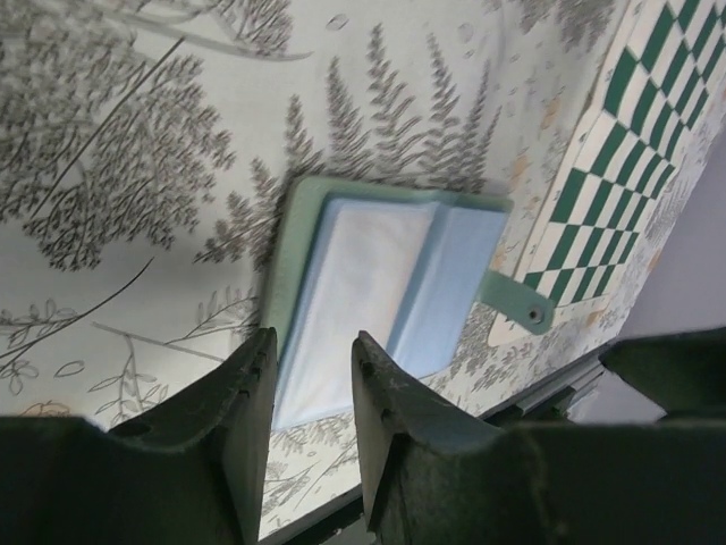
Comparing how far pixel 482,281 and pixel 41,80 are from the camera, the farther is pixel 482,281.
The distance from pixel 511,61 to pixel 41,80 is 18.9 cm.
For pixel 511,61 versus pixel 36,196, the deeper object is pixel 511,61.
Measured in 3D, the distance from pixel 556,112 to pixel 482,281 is 9.9 cm.
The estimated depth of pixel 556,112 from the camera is 27.5 cm.
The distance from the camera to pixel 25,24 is 8.5 cm.
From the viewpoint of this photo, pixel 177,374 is 14.7 cm away.
